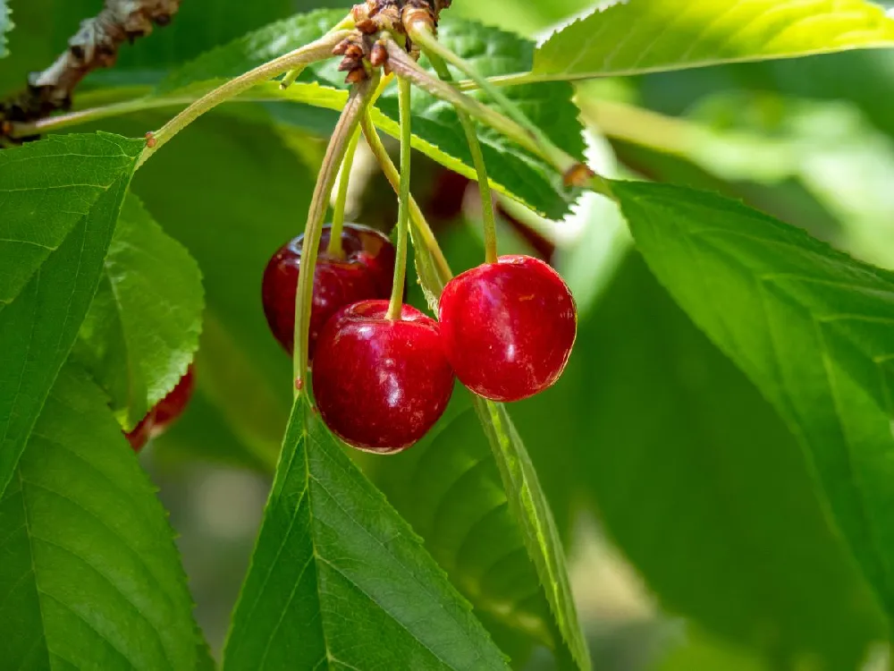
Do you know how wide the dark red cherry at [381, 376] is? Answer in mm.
21 millimetres
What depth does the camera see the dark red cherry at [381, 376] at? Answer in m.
0.215 metres
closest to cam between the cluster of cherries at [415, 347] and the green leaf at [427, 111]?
The cluster of cherries
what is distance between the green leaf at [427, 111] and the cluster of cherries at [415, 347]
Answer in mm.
49 millimetres
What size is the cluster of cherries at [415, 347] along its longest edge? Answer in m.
0.041 metres
